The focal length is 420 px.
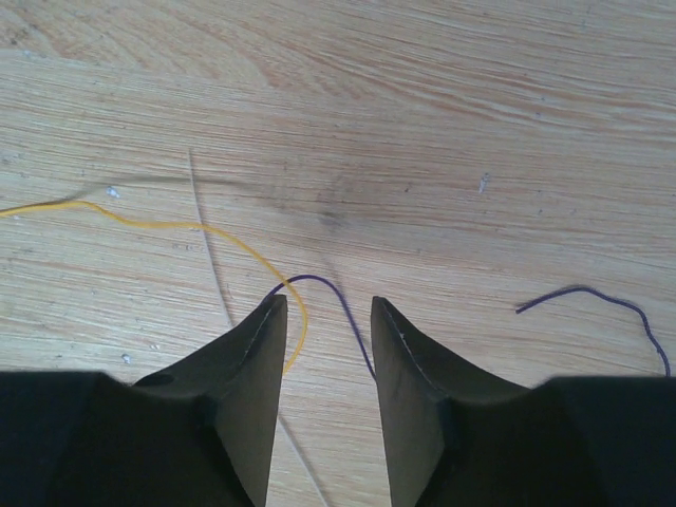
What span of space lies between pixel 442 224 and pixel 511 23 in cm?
9.4

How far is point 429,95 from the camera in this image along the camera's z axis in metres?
0.189

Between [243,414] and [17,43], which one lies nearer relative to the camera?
[243,414]

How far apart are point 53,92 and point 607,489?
0.230 metres

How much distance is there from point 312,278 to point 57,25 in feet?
0.514

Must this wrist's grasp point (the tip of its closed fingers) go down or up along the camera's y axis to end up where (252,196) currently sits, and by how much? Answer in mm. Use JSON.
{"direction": "up", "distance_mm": 46}

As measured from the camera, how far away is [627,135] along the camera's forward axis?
0.195 meters

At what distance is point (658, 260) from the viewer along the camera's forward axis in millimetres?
208

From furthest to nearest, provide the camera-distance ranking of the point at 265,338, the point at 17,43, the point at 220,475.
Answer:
the point at 17,43
the point at 265,338
the point at 220,475

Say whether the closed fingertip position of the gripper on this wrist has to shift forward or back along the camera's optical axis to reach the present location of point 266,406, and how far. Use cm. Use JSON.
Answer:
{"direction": "back", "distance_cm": 4.5}

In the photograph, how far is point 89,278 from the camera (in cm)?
20.0

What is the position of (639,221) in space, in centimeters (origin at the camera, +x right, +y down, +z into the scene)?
(14.9, -1.7, 20.4)

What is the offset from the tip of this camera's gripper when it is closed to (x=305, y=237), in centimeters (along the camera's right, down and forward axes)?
(-1.1, -2.7, 5.1)

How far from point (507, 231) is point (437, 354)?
13.1 cm

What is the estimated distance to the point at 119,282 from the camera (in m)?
0.201

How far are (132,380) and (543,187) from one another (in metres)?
0.227

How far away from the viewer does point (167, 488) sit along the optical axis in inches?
2.02

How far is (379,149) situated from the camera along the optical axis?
0.632 ft

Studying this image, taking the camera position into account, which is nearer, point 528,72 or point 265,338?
point 265,338

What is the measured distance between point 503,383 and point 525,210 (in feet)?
0.479

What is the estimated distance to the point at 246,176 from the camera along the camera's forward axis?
19.3 centimetres

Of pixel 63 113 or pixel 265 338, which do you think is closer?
pixel 265 338

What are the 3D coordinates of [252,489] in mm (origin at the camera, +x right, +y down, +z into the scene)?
(-19, 51, 89)

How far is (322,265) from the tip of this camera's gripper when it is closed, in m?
0.056

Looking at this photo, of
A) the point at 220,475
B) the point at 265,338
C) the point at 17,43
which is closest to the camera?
the point at 220,475

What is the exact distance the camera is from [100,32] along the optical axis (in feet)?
0.584

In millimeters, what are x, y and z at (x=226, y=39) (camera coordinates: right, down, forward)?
(-50, -95, 181)
